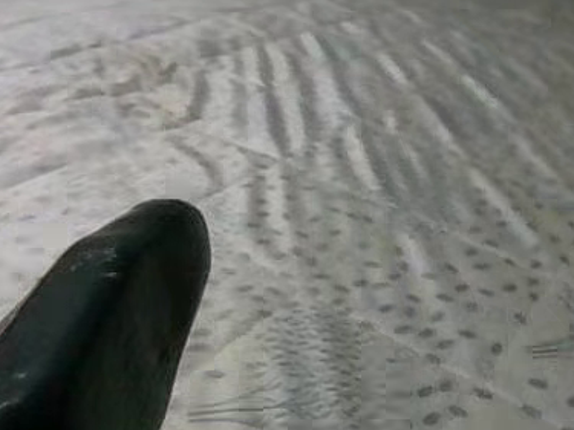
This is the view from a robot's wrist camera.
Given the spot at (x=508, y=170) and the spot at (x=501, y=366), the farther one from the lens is the spot at (x=508, y=170).
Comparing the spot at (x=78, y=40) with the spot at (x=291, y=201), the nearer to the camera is the spot at (x=291, y=201).
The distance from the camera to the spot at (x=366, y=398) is 26.5 cm.
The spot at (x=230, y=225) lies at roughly 37.3 cm from the camera.
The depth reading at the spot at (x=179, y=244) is 9.3 cm.
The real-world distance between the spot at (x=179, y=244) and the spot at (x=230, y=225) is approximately 28.0 cm.
